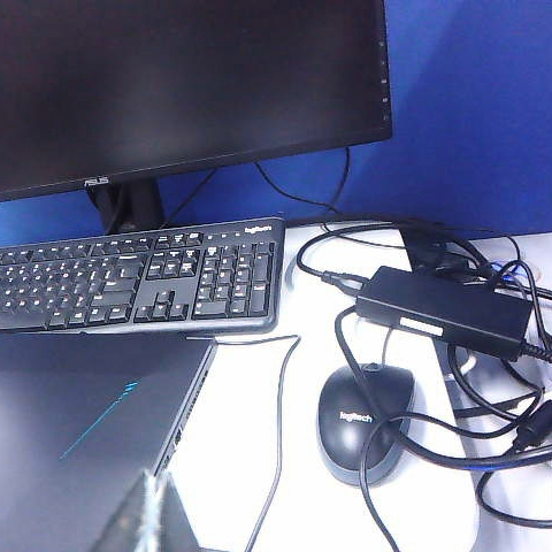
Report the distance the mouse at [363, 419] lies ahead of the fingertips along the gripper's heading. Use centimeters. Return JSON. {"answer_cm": 17.5}
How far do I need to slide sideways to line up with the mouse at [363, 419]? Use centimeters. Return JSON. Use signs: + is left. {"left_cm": -10.7}
